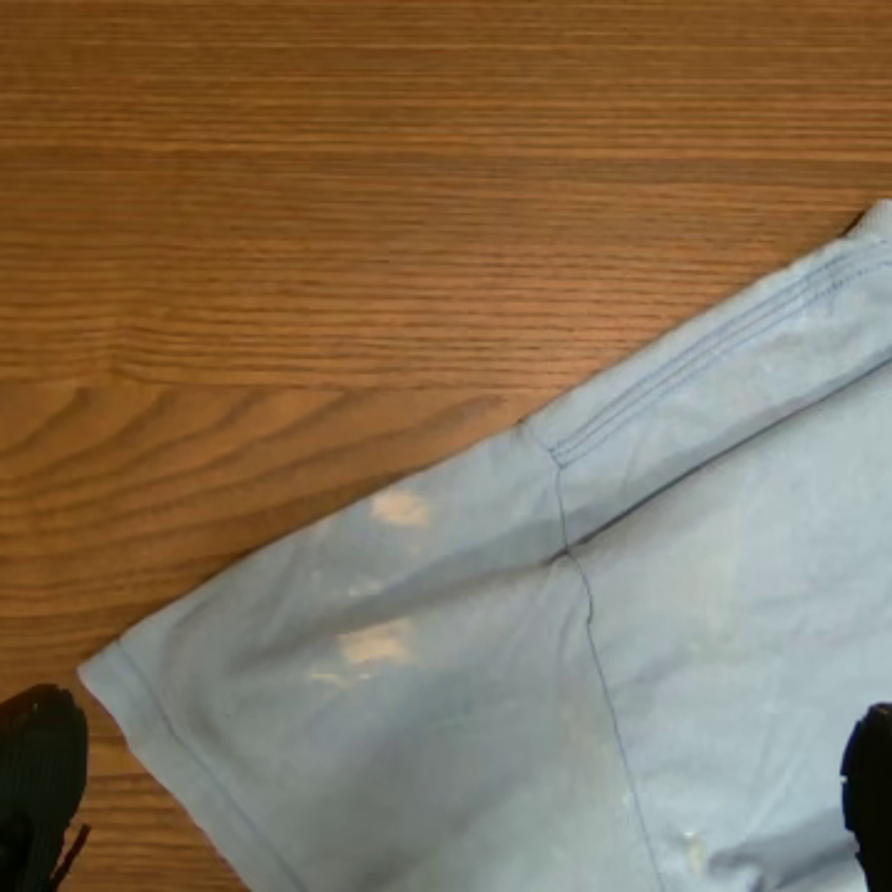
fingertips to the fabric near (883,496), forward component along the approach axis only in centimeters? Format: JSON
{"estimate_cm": 18.6}

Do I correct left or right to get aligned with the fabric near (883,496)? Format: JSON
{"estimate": "right"}

